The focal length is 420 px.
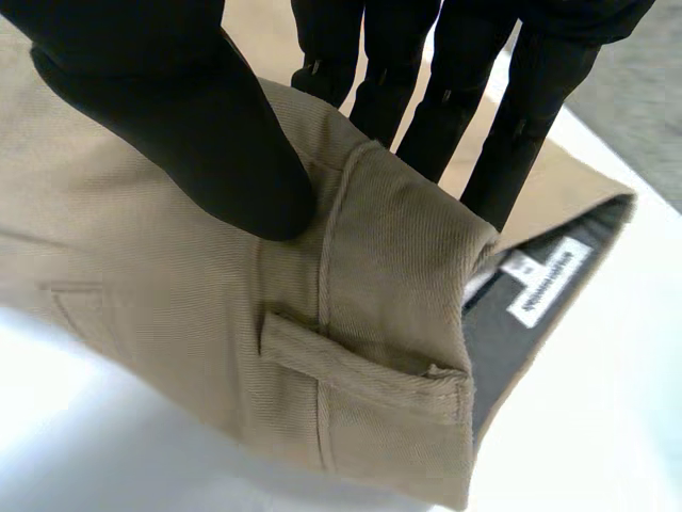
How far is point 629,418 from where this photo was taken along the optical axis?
26.1 centimetres

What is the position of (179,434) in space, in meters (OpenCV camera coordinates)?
(-0.058, 0.067, 0.154)

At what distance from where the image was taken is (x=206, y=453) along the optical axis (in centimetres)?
15.4

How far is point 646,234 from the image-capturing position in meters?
0.45

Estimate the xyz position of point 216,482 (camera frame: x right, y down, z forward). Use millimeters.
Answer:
(-44, 83, 151)

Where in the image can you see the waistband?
[373, 321]

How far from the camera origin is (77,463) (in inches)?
5.61

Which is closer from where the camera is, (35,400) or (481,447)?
(35,400)

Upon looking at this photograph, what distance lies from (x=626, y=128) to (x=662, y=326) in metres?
0.36

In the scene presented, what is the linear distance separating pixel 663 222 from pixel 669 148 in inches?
4.90

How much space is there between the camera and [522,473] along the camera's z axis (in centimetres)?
20.5

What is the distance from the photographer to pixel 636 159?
1.891ft

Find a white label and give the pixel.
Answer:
(546, 282)

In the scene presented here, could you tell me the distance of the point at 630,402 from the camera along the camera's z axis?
270 millimetres

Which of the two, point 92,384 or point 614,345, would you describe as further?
point 614,345

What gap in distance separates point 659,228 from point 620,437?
1.078 feet

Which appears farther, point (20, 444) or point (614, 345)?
point (614, 345)

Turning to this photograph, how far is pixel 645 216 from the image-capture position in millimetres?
477

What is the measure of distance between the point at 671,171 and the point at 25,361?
2.301 feet
